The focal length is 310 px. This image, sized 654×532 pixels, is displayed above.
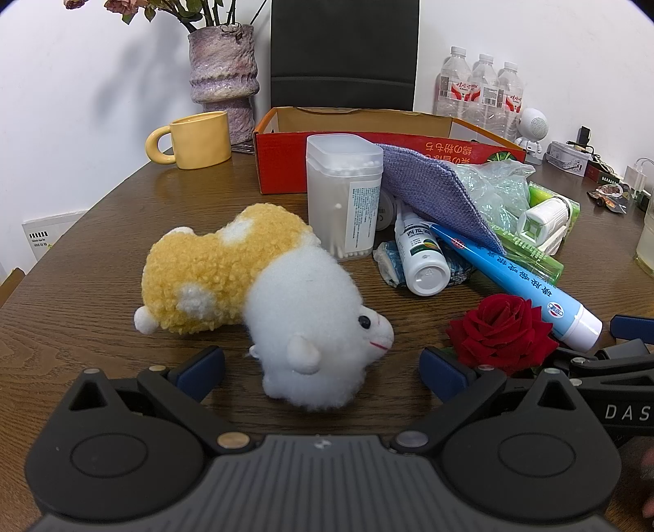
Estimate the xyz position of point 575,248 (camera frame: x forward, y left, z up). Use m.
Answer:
(0.260, -0.285, 0.032)

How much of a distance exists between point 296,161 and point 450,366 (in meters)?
0.257

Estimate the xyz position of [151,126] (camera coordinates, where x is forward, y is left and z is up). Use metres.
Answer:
(0.565, 0.403, 0.349)

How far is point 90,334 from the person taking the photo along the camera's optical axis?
16.1 centimetres

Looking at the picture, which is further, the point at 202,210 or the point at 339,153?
the point at 202,210

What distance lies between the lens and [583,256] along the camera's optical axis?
0.247 m

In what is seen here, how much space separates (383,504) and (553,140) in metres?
0.897

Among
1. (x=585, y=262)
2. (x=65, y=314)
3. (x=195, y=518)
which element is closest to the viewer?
(x=195, y=518)

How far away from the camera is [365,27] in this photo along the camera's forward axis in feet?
1.250

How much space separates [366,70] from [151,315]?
498mm

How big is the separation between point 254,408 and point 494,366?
118mm

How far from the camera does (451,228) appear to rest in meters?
0.198

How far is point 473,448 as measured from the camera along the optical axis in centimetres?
5.2

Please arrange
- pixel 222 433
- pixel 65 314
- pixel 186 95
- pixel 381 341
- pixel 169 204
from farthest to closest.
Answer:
pixel 186 95 → pixel 169 204 → pixel 65 314 → pixel 381 341 → pixel 222 433

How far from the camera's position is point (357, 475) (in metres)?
0.049

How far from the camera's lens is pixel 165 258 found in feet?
0.466

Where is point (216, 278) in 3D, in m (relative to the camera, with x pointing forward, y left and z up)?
(0.140, 0.052, -0.001)

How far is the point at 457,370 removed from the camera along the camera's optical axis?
0.103 metres

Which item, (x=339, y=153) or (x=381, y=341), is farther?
(x=339, y=153)

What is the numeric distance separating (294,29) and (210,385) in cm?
52.8

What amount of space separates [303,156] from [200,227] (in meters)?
0.125

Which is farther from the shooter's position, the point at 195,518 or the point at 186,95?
the point at 186,95

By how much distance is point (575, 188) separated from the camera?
456 mm
